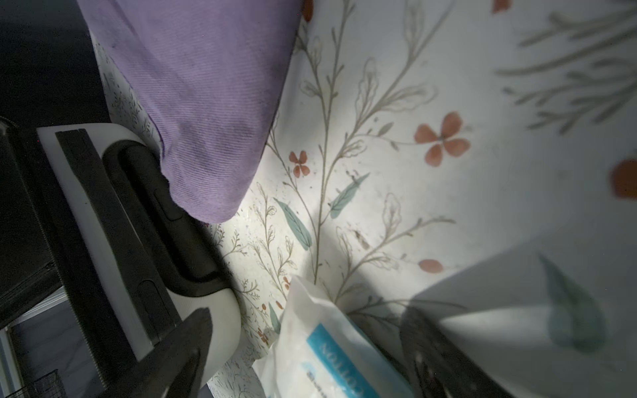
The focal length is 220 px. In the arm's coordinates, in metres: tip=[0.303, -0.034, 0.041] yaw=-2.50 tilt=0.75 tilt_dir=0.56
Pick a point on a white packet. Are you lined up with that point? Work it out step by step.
White packet: at (321, 361)
Spot straight below the gripper: (312, 313)
Gap right in the picture ~ 0.009 m
Gap up in the picture ~ -0.014 m
Picture right, in the arm's axes = (cos(yaw), sin(yaw)) = (cos(-2.50), sin(-2.50)) = (-0.801, -0.598)
Picture up, in the arm's axes = (-sin(yaw), cos(yaw)) = (0.598, -0.801)
Move = gap right * picture right + gap up * picture up = 0.009 * (-0.801, -0.598) + (-0.014) * (0.598, -0.801) = (-0.016, 0.006) m
New position = tip + move = (0.303, -0.034) + (-0.016, 0.006) = (0.287, -0.028) m
Distance to move = sqrt((-0.016)**2 + 0.006**2) = 0.017 m
Lined up (within 0.02 m)? 0.017 < 0.02, so yes
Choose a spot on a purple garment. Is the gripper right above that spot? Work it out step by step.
Purple garment: at (200, 55)
Spot straight below the gripper: (312, 313)
Gap right in the picture ~ -0.079 m
Gap up in the picture ~ 0.099 m
Picture right, in the arm's axes = (cos(yaw), sin(yaw)) = (cos(-2.50), sin(-2.50)) = (-0.801, -0.598)
Picture up, in the arm's axes = (-sin(yaw), cos(yaw)) = (0.598, -0.801)
Move = gap right * picture right + gap up * picture up = -0.079 * (-0.801, -0.598) + 0.099 * (0.598, -0.801) = (0.122, -0.032) m
New position = tip + move = (0.303, -0.034) + (0.122, -0.032) = (0.425, -0.066) m
Distance to move = sqrt(0.122**2 + (-0.032)**2) = 0.126 m
Lined up (within 0.02 m)? 0.126 >= 0.02, so no
